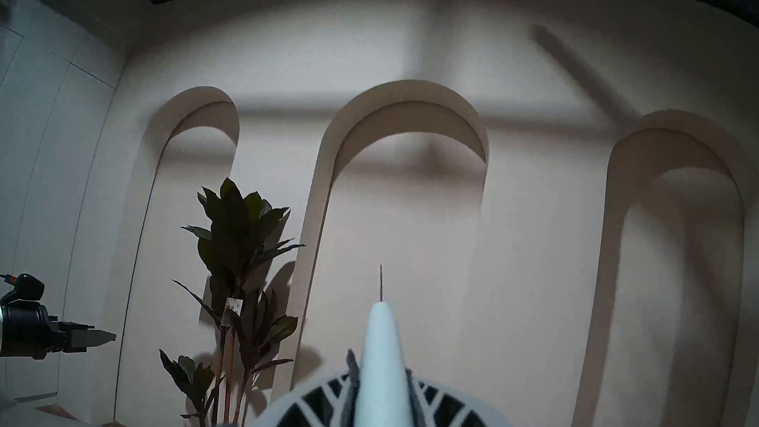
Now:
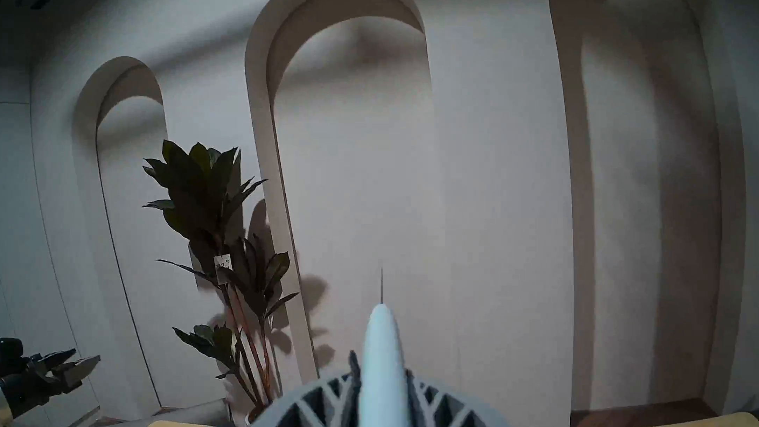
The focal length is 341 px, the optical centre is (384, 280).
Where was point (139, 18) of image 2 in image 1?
[243, 60]
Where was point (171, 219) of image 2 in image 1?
[203, 249]
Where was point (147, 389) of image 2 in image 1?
[107, 398]
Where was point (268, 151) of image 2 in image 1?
[314, 222]
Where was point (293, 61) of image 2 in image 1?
[364, 151]
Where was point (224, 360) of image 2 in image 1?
[195, 400]
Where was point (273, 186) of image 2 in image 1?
[307, 254]
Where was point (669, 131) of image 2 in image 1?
[693, 310]
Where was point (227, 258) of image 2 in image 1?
[239, 303]
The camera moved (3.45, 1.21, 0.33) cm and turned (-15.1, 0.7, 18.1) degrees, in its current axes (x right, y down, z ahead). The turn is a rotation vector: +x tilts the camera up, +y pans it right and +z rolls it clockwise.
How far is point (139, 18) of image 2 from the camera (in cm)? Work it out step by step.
Same point in image 1: (243, 60)
Lens distortion: too large to triangulate
Estimated depth ~ 143.7 cm
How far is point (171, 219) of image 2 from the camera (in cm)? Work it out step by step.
Same point in image 1: (203, 249)
Lens distortion: too large to triangulate
Estimated depth ~ 131.5 cm
